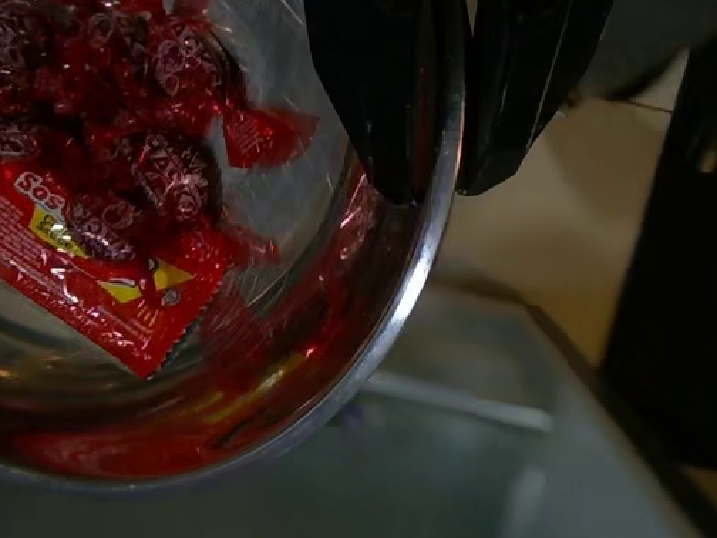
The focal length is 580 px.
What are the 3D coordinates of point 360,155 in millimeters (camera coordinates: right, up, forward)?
(0, 17, 86)

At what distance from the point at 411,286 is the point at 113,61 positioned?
0.10 meters

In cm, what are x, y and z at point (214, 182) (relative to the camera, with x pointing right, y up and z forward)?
(-3.8, 2.3, 15.2)

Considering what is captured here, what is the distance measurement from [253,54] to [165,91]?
0.079ft

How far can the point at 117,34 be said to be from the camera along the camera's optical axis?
0.14 metres

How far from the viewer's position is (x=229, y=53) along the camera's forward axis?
14.6 centimetres

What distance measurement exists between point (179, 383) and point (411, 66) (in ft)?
0.38

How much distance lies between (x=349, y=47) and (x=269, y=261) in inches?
3.53

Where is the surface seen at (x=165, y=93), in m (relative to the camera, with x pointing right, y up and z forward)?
(-0.048, 0.044, 0.145)

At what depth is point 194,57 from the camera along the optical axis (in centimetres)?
14.2

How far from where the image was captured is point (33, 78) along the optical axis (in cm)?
14.7

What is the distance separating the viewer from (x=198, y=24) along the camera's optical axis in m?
0.15

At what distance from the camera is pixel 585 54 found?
0.244ft

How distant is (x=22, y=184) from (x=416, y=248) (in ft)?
0.36

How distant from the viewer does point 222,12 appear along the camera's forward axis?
0.477 ft

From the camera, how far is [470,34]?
0.08 metres

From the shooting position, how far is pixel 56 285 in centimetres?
15.2

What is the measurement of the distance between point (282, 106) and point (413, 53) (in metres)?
0.08
